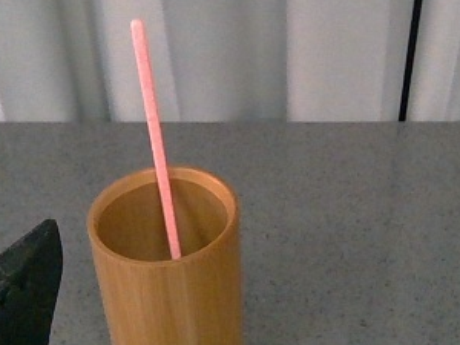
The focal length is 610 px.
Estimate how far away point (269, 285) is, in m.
0.452
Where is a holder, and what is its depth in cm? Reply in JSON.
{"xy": [169, 295], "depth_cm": 30.7}
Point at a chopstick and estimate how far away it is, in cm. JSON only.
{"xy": [154, 134], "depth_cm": 35.5}
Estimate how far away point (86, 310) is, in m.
0.432
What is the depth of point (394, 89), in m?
0.644
